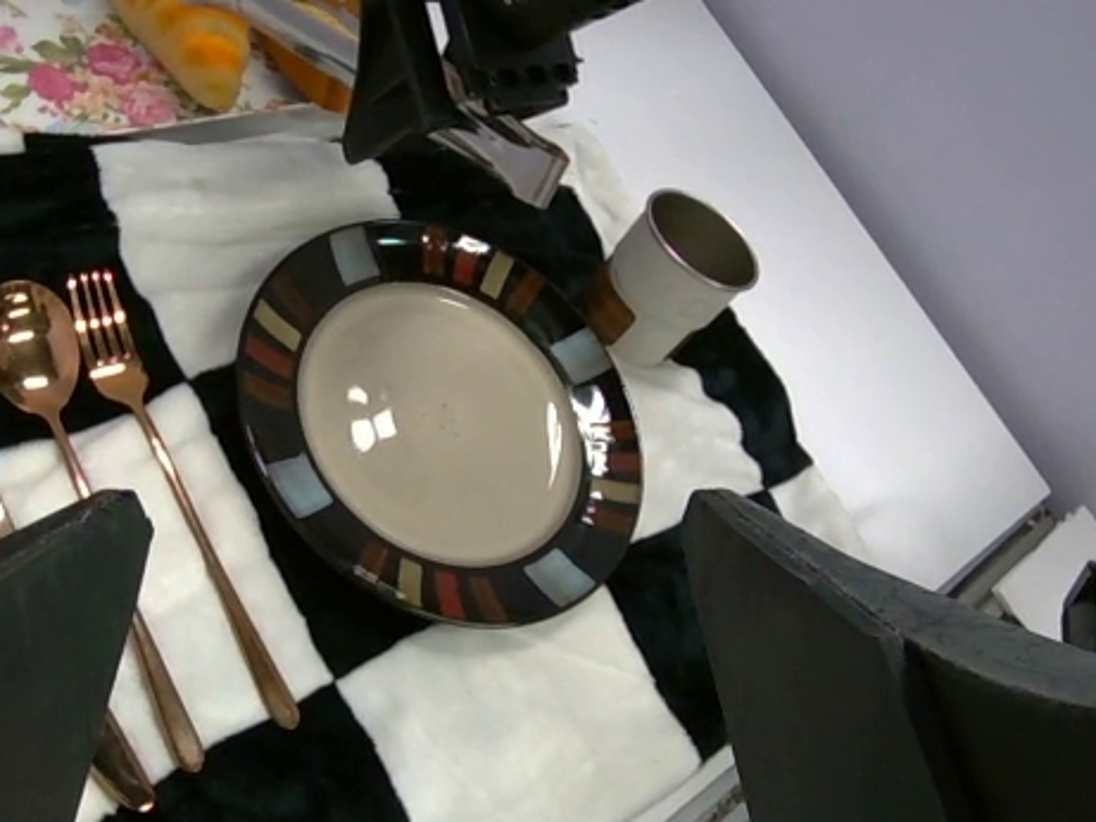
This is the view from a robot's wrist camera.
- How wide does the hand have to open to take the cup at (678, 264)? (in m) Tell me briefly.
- Looks like 0.069 m.
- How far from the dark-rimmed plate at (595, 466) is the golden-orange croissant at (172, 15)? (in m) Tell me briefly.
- 0.329 m or so.
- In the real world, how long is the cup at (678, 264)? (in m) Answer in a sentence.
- My estimate is 0.102 m.
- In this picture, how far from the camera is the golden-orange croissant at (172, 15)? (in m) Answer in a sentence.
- It's roughly 0.491 m from the lens.
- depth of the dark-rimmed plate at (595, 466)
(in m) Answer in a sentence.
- Its depth is about 0.493 m.
